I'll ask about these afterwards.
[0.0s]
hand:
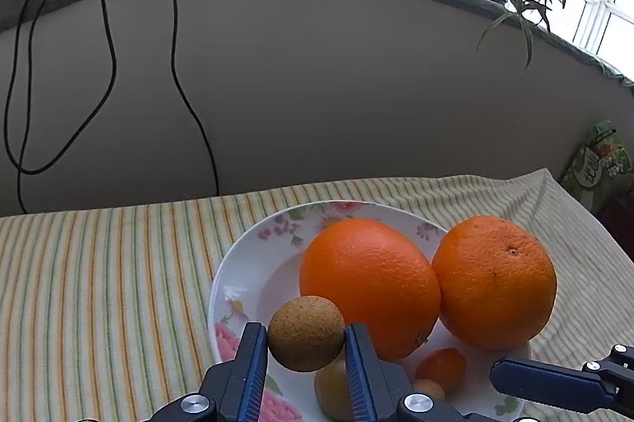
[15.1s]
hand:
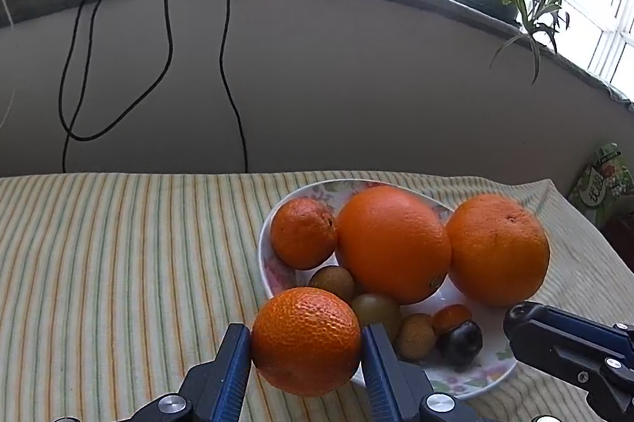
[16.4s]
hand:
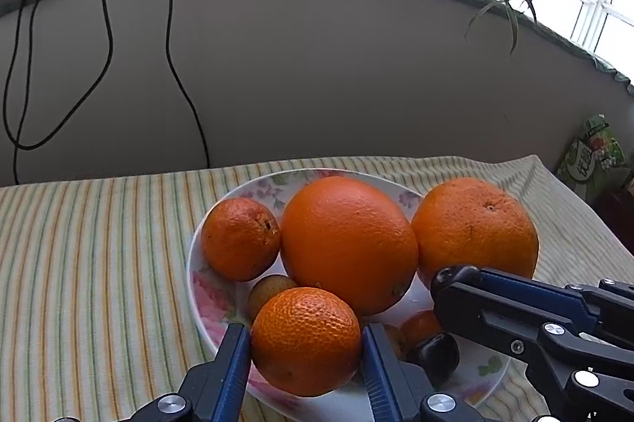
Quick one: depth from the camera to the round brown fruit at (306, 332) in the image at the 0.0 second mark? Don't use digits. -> Eleven centimetres
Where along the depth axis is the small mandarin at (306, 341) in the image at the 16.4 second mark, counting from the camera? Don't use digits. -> Eleven centimetres
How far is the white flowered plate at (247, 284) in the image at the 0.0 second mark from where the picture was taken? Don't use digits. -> Nineteen centimetres
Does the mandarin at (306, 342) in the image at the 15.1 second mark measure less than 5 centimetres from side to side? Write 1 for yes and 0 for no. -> 1
